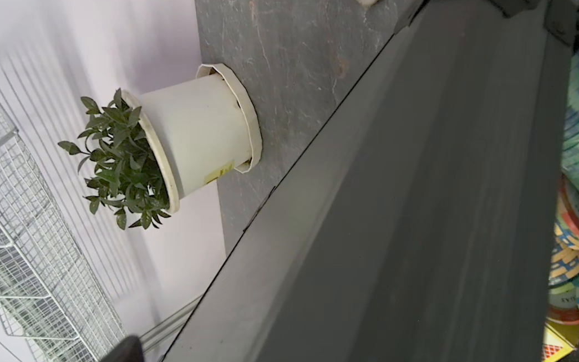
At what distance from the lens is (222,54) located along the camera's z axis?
0.52 m

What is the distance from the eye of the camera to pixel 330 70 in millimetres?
350

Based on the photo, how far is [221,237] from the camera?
96.1cm

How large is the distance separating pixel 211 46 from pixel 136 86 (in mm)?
145

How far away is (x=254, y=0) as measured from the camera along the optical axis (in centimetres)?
40.3

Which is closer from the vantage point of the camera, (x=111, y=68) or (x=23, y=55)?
(x=23, y=55)

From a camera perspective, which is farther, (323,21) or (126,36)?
(126,36)

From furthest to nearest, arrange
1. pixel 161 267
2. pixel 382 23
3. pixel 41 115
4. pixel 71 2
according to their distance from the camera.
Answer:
pixel 161 267 → pixel 41 115 → pixel 71 2 → pixel 382 23

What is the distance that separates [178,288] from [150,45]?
60.8cm

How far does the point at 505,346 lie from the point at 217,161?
44.3 cm

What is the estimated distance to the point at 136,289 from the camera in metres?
0.88

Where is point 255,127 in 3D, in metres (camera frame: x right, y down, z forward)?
(-0.044, -0.069, 0.507)

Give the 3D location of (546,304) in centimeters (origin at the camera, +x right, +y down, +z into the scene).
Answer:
(5.6, 2.5, 8.0)

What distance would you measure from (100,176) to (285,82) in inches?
9.10

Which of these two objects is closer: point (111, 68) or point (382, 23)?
point (382, 23)

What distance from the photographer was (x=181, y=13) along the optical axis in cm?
56.3

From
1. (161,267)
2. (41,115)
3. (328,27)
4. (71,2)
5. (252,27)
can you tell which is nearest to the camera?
(328,27)

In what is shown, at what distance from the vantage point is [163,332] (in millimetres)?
1031

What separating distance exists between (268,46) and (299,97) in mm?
68

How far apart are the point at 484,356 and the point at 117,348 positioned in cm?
8.1

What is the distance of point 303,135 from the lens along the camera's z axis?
0.44 metres

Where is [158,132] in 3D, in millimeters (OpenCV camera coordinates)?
(-151, -54, 441)

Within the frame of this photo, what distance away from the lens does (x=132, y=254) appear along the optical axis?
2.655 feet
